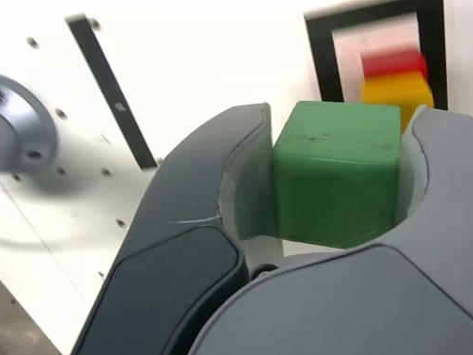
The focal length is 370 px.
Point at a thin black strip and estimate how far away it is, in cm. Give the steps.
Position in the image: (79, 24)
Edge pixels: (74, 15), (150, 167)
Span in the image = √((150 - 74)² + (167 - 15)²) = 170 px
True span ≈ 14.8 cm
Distance = focal length · true span / span in the image = 370 · 14.8 / 170 = 32.2 cm
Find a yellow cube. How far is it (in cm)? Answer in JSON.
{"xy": [405, 90], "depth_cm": 22.5}
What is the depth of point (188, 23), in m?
0.287
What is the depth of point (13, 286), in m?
0.490
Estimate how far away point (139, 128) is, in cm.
34.1
